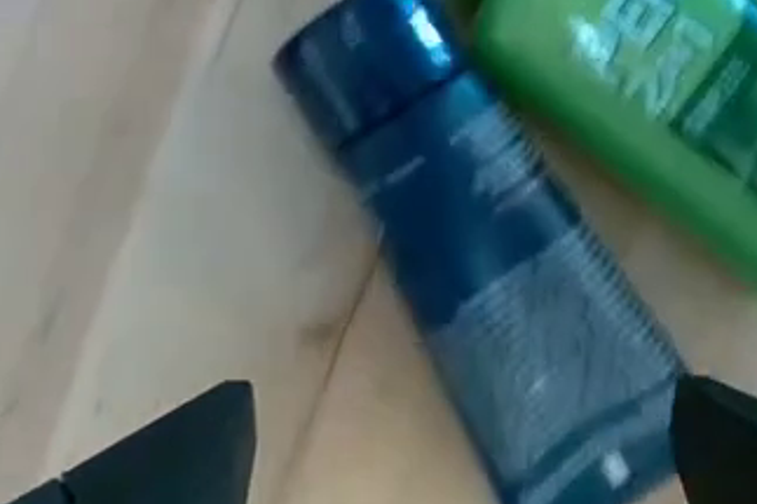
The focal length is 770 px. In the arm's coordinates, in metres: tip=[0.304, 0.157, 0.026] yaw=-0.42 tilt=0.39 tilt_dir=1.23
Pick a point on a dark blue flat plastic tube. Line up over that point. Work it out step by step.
Dark blue flat plastic tube: at (488, 275)
Where the gripper would land: (476, 408)
Gap right in the picture ≈ 0.002 m
Gap up in the picture ≈ 0.023 m
Picture right, in the arm's axes = (cos(yaw), sin(yaw)) = (cos(-0.42), sin(-0.42)) = (0.913, -0.408)
Picture up, in the arm's axes = (-sin(yaw), cos(yaw)) = (0.408, 0.913)
Move = gap right × picture right + gap up × picture up = 0.002 × (0.913, -0.408) + 0.023 × (0.408, 0.913) = (0.011, 0.020) m
Target = tip + move = (0.304, 0.157) + (0.011, 0.020) = (0.315, 0.177) m
Length of the move = √(0.011² + 0.020²) = 0.023 m
Already lined up (within 0.02 m)? 0.023 ≥ 0.02, so no
